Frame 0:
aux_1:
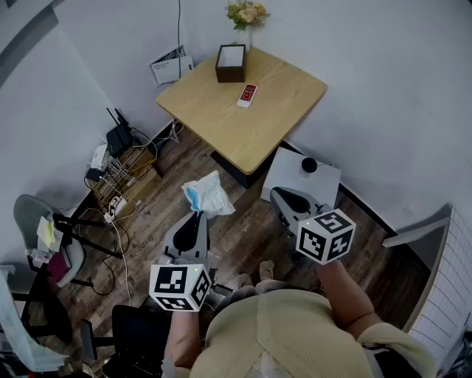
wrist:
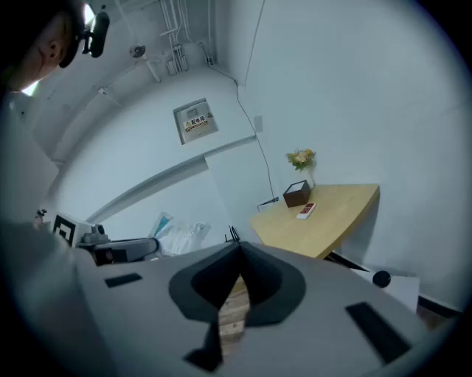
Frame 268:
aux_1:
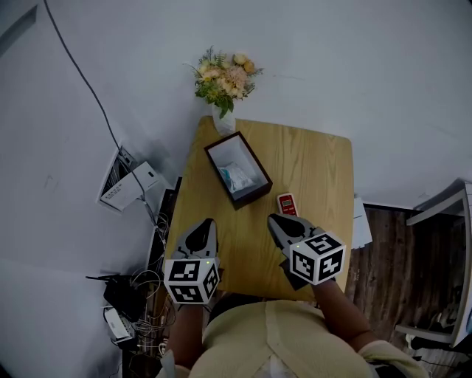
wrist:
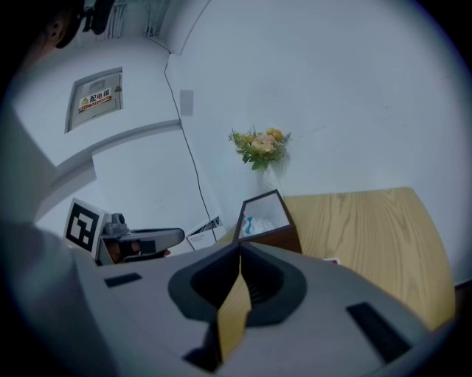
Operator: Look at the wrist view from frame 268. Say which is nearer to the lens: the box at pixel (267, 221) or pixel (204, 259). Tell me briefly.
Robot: Pixel (204, 259) sits closer.
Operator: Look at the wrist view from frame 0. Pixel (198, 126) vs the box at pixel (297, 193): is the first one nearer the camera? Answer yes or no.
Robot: No.
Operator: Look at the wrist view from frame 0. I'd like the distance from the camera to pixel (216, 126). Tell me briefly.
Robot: The depth is 124.2 cm.
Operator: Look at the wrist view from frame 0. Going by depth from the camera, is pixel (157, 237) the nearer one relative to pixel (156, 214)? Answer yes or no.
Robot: Yes.
